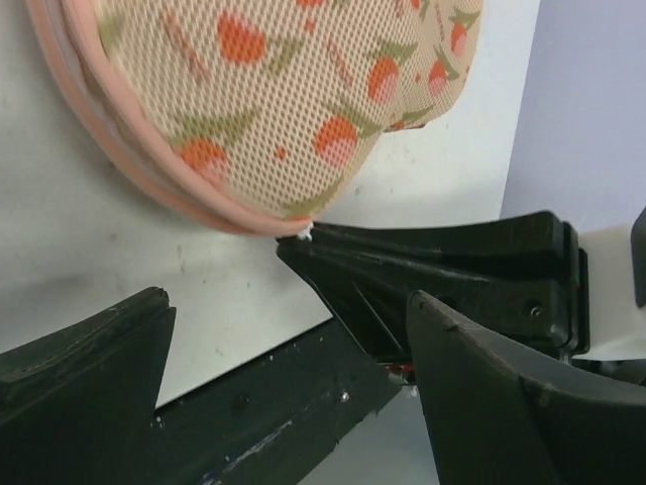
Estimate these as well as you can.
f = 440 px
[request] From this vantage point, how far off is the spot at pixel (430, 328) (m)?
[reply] 0.121 meters.
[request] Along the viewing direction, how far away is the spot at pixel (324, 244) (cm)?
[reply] 21.1 centimeters.
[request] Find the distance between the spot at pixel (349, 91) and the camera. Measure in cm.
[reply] 20.1 centimeters.
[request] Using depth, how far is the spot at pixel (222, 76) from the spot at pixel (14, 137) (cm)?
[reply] 7.4 centimeters.
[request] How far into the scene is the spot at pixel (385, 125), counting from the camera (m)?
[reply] 0.235 meters.
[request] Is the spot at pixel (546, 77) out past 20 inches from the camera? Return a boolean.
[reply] True
